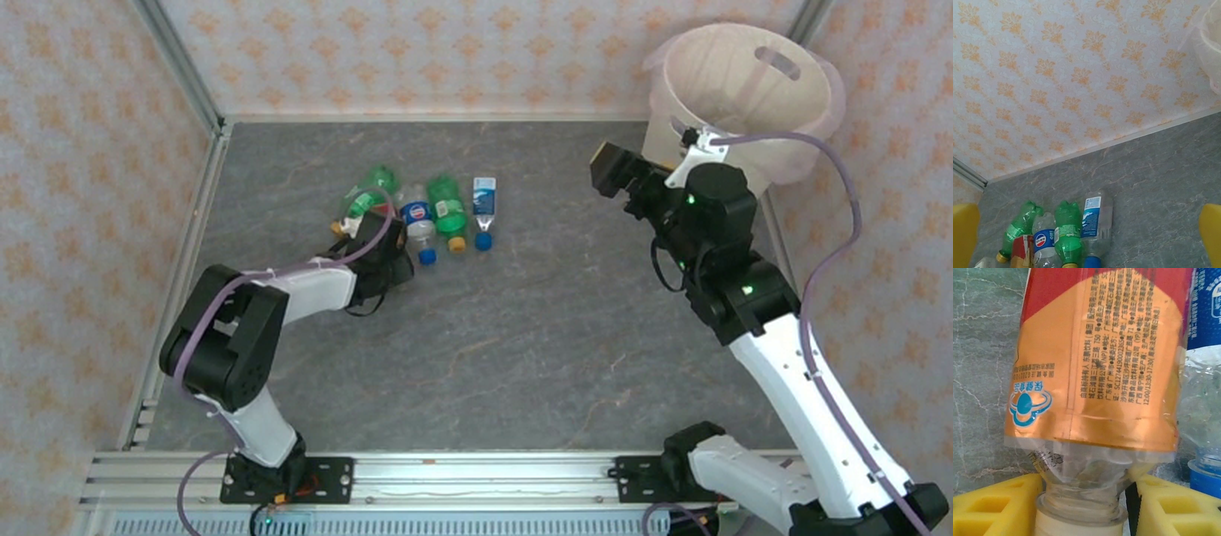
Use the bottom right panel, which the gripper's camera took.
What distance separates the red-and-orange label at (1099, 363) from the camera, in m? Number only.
0.055
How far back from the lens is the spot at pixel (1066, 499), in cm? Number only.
6.4
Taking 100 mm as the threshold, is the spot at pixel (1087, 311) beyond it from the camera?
no
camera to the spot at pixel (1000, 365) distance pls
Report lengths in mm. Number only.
101
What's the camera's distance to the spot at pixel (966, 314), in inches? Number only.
3.9
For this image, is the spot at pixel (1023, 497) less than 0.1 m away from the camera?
yes
